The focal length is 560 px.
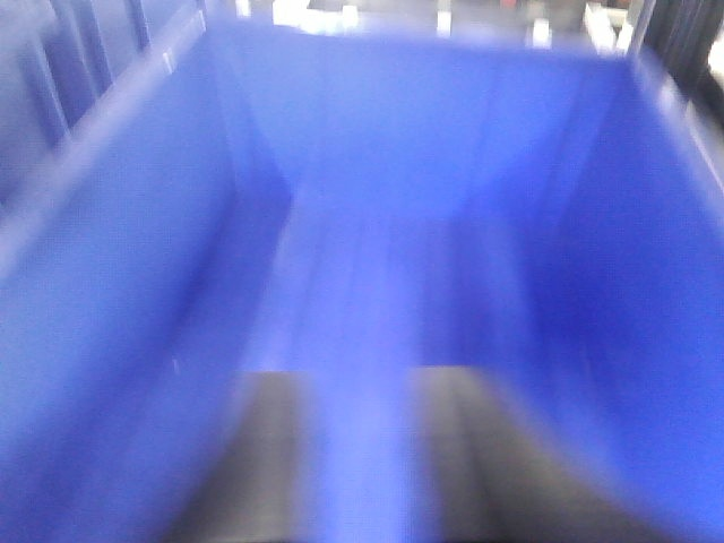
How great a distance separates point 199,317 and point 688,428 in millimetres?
328

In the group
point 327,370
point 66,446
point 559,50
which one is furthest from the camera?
point 559,50

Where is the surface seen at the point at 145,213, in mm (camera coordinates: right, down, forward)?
(-137, -25, 358)

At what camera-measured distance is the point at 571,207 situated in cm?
50.3

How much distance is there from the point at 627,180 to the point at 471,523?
1.272 ft

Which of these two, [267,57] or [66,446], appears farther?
[267,57]

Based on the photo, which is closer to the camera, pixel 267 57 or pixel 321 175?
pixel 267 57

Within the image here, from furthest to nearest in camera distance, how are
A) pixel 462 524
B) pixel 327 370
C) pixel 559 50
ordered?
pixel 559 50 → pixel 327 370 → pixel 462 524

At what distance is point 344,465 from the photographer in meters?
0.354

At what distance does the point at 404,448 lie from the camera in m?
0.373

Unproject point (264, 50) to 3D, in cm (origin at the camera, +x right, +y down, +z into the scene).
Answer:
(-7.9, -16.4, 45.6)

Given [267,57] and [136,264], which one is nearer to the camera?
[136,264]

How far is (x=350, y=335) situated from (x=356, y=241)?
107mm

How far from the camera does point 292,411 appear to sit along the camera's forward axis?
9.4 centimetres

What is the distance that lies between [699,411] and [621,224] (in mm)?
156

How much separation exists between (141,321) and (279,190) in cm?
21.2

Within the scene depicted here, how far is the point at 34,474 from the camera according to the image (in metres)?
0.269

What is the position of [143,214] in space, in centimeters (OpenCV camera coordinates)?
(-13.7, -2.4, 35.5)

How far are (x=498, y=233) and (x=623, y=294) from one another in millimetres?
157

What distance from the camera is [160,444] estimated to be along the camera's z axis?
35.6 centimetres

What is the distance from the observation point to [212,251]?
479 mm

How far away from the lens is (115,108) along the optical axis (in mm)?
339

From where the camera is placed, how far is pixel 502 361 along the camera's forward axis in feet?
1.378
